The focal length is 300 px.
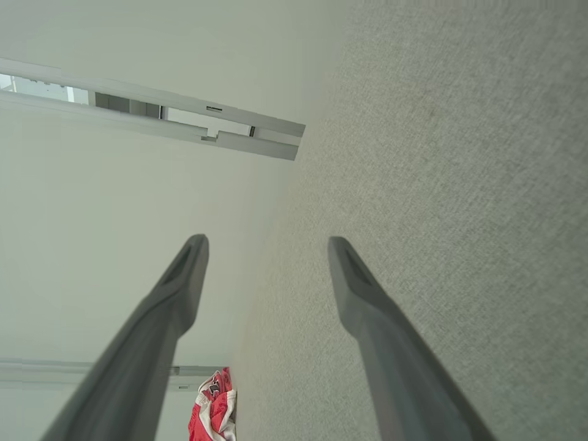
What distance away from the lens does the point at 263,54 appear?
62.5 cm

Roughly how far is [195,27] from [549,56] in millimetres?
616

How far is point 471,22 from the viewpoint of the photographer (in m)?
0.172

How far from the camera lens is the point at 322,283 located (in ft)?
0.938

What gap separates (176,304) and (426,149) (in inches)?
6.74

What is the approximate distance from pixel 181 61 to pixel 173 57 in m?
0.017

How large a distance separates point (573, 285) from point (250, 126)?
67.4cm

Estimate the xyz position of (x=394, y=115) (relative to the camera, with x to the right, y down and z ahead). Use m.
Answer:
(0.070, -0.074, 0.223)

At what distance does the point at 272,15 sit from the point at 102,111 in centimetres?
41.6

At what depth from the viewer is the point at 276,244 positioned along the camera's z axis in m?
0.440

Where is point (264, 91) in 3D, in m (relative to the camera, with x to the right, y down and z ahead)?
(-0.066, -0.288, 0.669)

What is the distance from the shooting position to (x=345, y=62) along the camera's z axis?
1.036 ft

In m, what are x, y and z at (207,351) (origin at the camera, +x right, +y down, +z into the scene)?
(-0.344, 0.526, 1.173)

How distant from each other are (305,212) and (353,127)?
113 millimetres

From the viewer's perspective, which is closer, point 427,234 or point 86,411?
point 86,411

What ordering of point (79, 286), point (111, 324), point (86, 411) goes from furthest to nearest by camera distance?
point (111, 324), point (79, 286), point (86, 411)

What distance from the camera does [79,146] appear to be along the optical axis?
2.112ft

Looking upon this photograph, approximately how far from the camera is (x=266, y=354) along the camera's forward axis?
0.418 meters

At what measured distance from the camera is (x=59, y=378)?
977mm

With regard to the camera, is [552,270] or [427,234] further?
[427,234]

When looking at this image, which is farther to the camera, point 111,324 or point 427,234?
point 111,324

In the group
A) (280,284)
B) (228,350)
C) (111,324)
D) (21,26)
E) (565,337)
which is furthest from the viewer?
(228,350)

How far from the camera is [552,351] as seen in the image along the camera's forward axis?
4.86 inches
